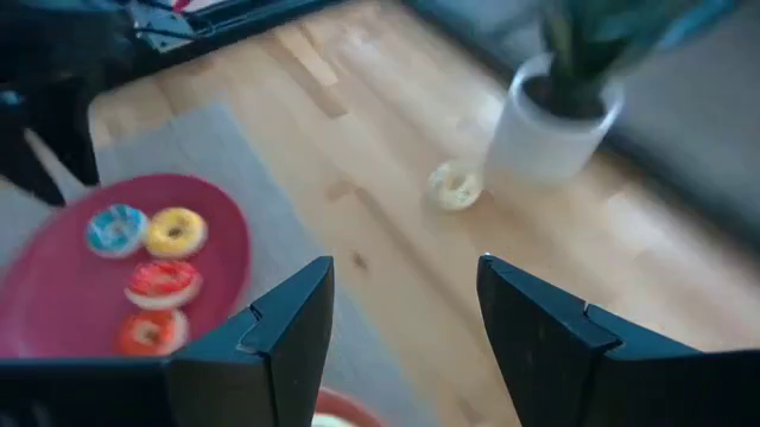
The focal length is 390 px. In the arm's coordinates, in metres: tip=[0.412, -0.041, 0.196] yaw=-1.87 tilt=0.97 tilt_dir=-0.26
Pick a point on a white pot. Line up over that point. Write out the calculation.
White pot: at (544, 144)
Where the gripper would land: (408, 402)
Offset right in the image ≈ 0.125 m
Offset up in the image ≈ 0.196 m
Image right, in the arm's axes = (cos(yaw), sin(yaw)) = (cos(-1.87), sin(-1.87)) = (-0.295, -0.956)
Image up, in the arm's axes = (-sin(yaw), cos(yaw)) = (0.956, -0.295)
Move = offset right × image right + offset up × image up = 0.125 × (-0.295, -0.956) + 0.196 × (0.956, -0.295) = (0.151, -0.177) m
New position = tip + move = (0.412, -0.041) + (0.151, -0.177) = (0.563, -0.218) m
Distance to move = √(0.151² + (-0.177)²) = 0.233 m
Lined up before the move (within 0.02 m)? 0.233 ≥ 0.02, so no
